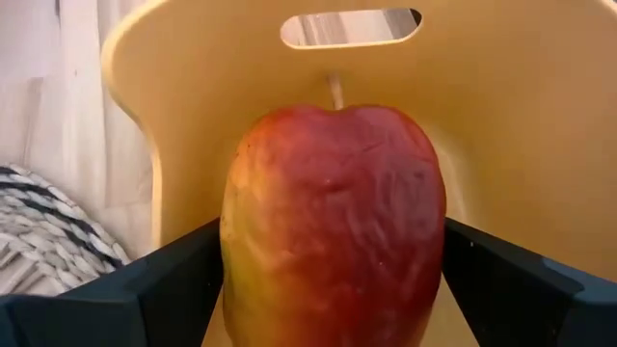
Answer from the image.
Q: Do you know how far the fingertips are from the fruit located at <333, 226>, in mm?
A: 35 mm
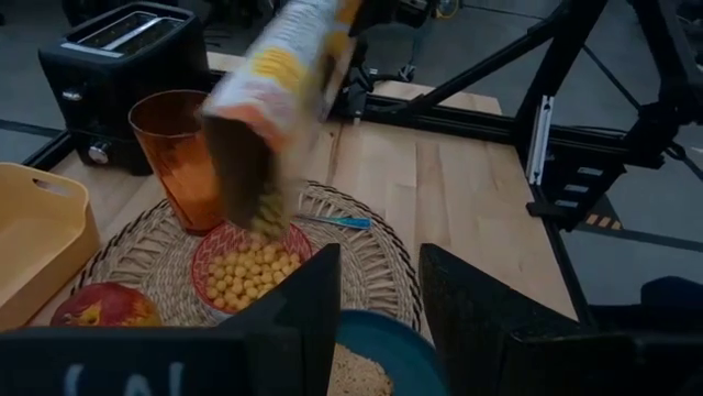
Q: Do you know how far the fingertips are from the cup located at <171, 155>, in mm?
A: 315 mm
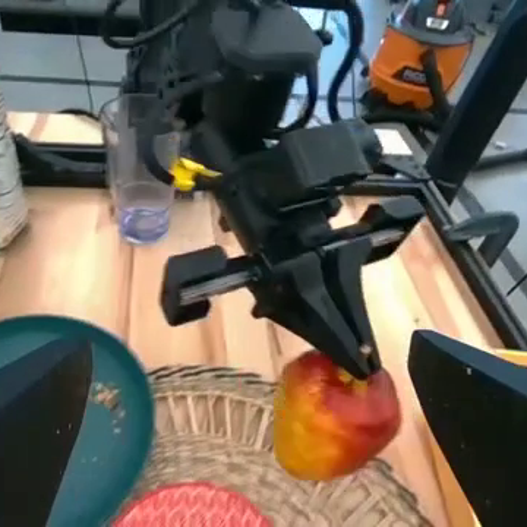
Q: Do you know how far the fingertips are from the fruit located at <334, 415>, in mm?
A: 177 mm
